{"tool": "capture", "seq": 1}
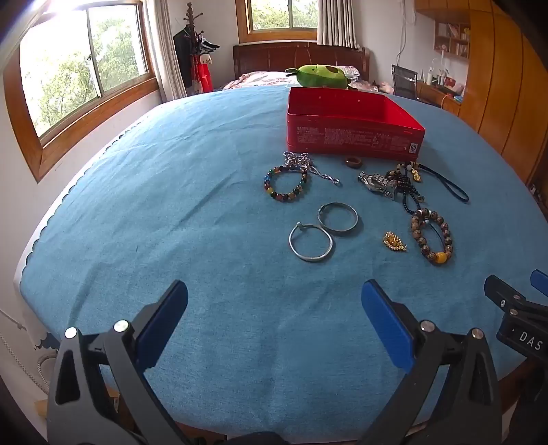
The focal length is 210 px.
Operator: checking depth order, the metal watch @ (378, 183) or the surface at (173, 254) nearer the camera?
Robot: the surface at (173, 254)
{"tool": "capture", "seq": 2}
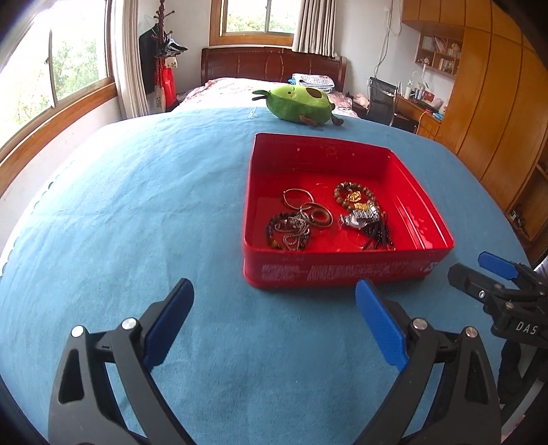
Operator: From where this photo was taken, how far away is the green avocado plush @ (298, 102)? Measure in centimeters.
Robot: 46.7 cm
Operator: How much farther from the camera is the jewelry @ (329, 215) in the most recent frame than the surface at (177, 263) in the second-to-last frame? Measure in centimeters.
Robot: 7.1 cm
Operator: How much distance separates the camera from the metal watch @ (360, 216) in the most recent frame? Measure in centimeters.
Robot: 26.5 cm
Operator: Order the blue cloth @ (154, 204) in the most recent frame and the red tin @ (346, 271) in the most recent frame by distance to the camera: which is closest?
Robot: the red tin
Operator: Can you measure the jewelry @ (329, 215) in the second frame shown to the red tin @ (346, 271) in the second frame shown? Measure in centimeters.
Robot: 11.0 cm
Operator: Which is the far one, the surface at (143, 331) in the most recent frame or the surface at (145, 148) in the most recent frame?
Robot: the surface at (145, 148) in the most recent frame
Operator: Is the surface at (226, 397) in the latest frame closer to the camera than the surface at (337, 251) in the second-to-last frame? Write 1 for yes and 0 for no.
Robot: 1
